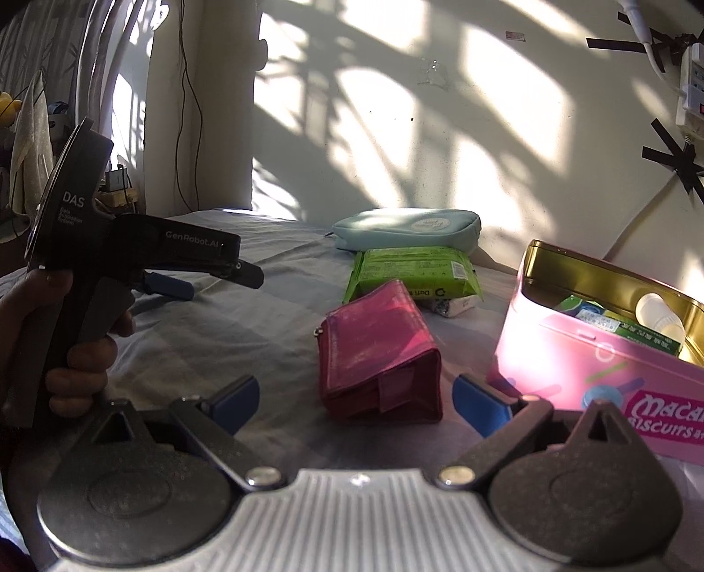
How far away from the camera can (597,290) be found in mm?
390

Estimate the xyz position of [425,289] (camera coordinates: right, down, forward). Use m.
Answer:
(0.060, -0.014, 0.296)

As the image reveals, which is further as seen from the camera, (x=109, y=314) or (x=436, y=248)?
(x=436, y=248)

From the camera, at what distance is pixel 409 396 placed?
6.79 inches

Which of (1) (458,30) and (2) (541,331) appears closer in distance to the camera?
(2) (541,331)

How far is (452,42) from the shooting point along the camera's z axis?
0.38 m

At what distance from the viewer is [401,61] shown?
1.431ft

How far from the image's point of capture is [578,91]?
326mm

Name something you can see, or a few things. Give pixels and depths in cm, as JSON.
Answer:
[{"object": "red wallet", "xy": [379, 352], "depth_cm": 17.5}, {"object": "green packet", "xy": [409, 273], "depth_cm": 30.7}, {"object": "pink biscuit tin", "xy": [616, 374], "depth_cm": 14.9}]

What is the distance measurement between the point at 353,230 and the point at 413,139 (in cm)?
20.0

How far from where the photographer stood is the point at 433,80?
1.407ft

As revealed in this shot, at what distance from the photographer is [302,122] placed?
56.6 centimetres

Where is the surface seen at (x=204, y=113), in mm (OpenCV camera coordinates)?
(-400, -488, 669)

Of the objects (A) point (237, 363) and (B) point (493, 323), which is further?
(B) point (493, 323)

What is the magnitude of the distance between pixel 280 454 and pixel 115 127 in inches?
41.13

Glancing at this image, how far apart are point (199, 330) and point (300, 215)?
44.9 centimetres

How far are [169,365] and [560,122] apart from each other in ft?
1.83

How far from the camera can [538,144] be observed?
1.295 ft
